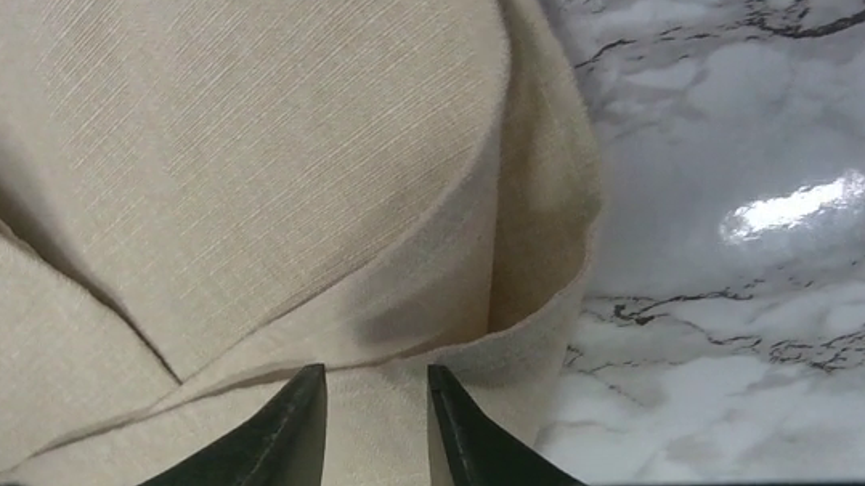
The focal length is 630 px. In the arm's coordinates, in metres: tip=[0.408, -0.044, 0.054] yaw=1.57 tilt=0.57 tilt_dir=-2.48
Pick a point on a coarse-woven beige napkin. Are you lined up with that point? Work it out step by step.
Coarse-woven beige napkin: pixel (206, 153)
Going straight down, the gripper lands at: (415, 328)
Gap right in the image ≈ -0.064 m
Gap up in the image ≈ 0.043 m
Image right, in the arm's axes = (cos(yaw), sin(yaw)) = (cos(1.57), sin(1.57)) = (0.001, 1.000)
Image up, in the arm's axes = (-sin(yaw), cos(yaw)) = (-1.000, 0.001)
Move = gap right × image right + gap up × image up = -0.064 × (0.001, 1.000) + 0.043 × (-1.000, 0.001) = (-0.043, -0.064) m
New position = tip + move = (0.408, -0.044) + (-0.043, -0.064) = (0.365, -0.108) m
Length of the move = √((-0.043)² + (-0.064)²) = 0.077 m
Lined up (within 0.02 m)? 0.077 ≥ 0.02, so no
